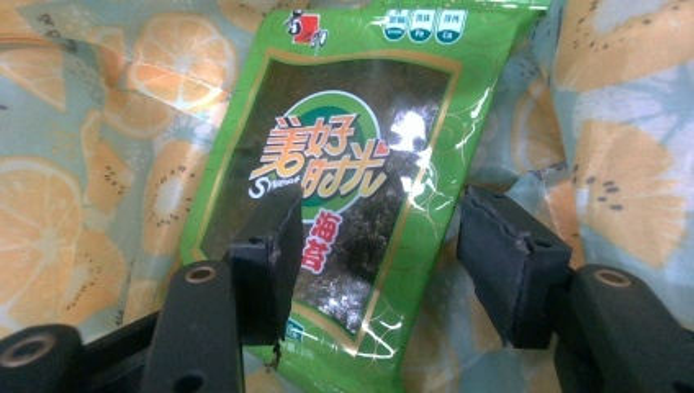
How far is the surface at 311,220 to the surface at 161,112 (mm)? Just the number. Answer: 87
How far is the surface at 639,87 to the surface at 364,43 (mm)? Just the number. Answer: 86
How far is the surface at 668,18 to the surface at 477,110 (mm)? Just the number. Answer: 44
